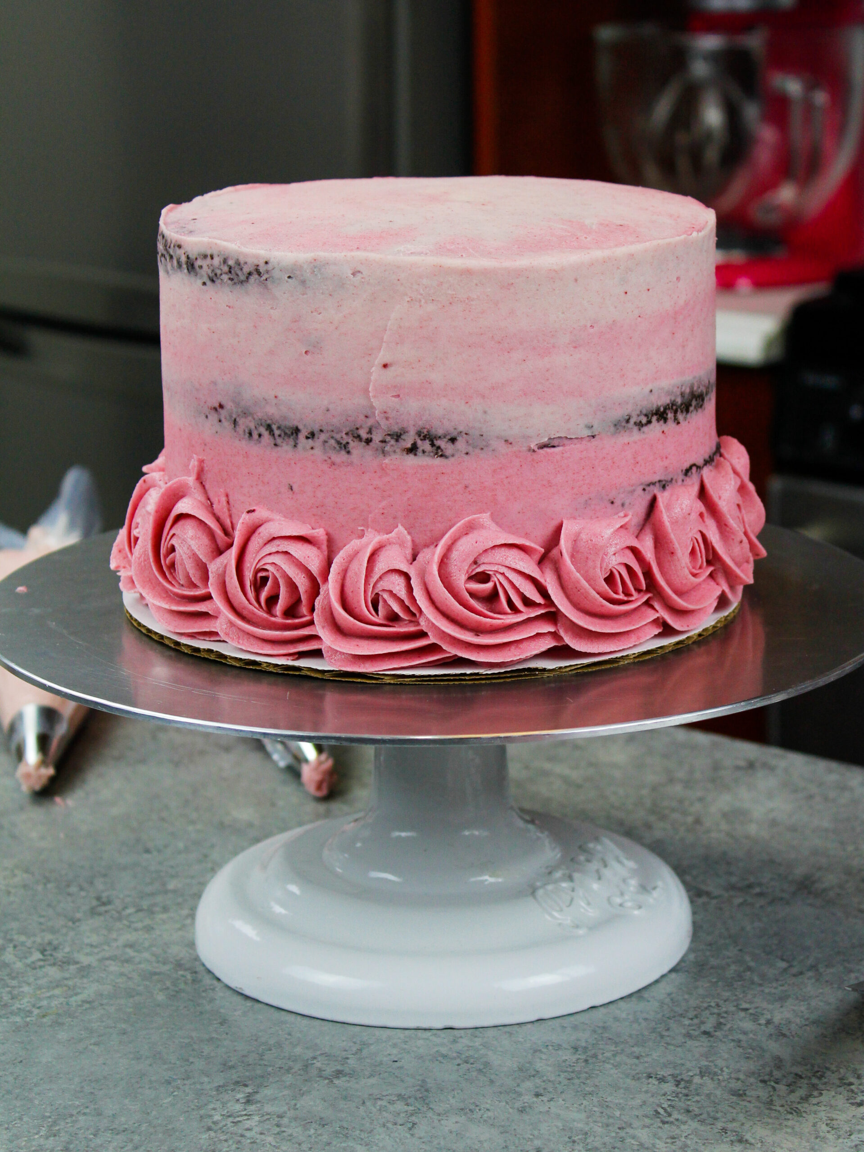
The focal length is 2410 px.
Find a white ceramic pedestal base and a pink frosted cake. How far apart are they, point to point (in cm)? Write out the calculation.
White ceramic pedestal base: at (444, 904), depth ≈ 84.2 cm
Pink frosted cake: at (439, 425), depth ≈ 77.1 cm
Difference across the image ≈ 16.3 cm
Depth difference = 84.2 - 77.1 = 7.1 cm
Distance = √(difference across the image² + depth difference²) = √(16.3² + 7.1²) = 17.8 cm
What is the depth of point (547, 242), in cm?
77.7
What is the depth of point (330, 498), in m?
0.785
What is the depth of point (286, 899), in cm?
85.6
